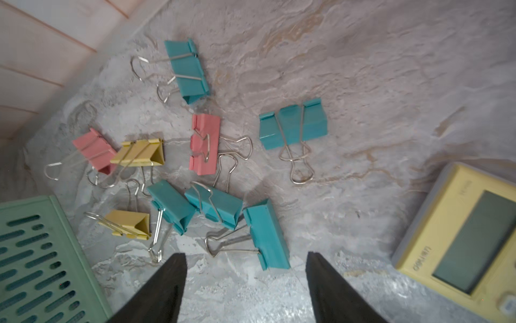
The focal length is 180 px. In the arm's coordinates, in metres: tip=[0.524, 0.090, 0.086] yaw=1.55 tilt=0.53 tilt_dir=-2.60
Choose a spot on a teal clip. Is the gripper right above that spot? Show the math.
Teal clip: pixel (266, 234)
Where the gripper would land: (269, 223)
Error right in the picture ≈ -0.002 m
Error up in the picture ≈ -0.010 m
Picture right, in the arm's axes = (cos(yaw), sin(yaw)) = (cos(1.55), sin(1.55)) = (0.021, 1.000)
Picture up, in the arm's axes = (-sin(yaw), cos(yaw)) = (-1.000, 0.021)
Move = error right * picture right + error up * picture up = -0.002 * (0.021, 1.000) + (-0.010) * (-1.000, 0.021) = (0.010, -0.002) m
New position = tip + move = (0.524, 0.090) + (0.010, -0.002) = (0.534, 0.088) m
Distance to move = sqrt(0.010^2 + (-0.002)^2) = 0.010 m
Lined up (within 0.02 m)? 0.010 < 0.02, so yes
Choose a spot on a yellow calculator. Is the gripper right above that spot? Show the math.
Yellow calculator: pixel (460, 240)
Where the gripper would land: (269, 223)
Error right in the picture ≈ 0.124 m
Error up in the picture ≈ 0.003 m
Picture right, in the arm's axes = (cos(yaw), sin(yaw)) = (cos(1.55), sin(1.55)) = (0.021, 1.000)
Picture up, in the arm's axes = (-sin(yaw), cos(yaw)) = (-1.000, 0.021)
Move = error right * picture right + error up * picture up = 0.124 * (0.021, 1.000) + 0.003 * (-1.000, 0.021) = (0.000, 0.124) m
New position = tip + move = (0.524, 0.090) + (0.000, 0.124) = (0.524, 0.214) m
Distance to move = sqrt(0.000^2 + 0.124^2) = 0.124 m
Lined up (within 0.02 m)? 0.124 >= 0.02, so no
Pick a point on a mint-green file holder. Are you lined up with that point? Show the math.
Mint-green file holder: pixel (36, 252)
Where the gripper would land: (269, 223)
Error right in the picture ≈ -0.257 m
Error up in the picture ≈ -0.052 m
Picture right, in the arm's axes = (cos(yaw), sin(yaw)) = (cos(1.55), sin(1.55)) = (0.021, 1.000)
Picture up, in the arm's axes = (-sin(yaw), cos(yaw)) = (-1.000, 0.021)
Move = error right * picture right + error up * picture up = -0.257 * (0.021, 1.000) + (-0.052) * (-1.000, 0.021) = (0.047, -0.258) m
New position = tip + move = (0.524, 0.090) + (0.047, -0.258) = (0.571, -0.168) m
Distance to move = sqrt(0.047^2 + (-0.258)^2) = 0.262 m
Lined up (within 0.02 m)? 0.262 >= 0.02, so no
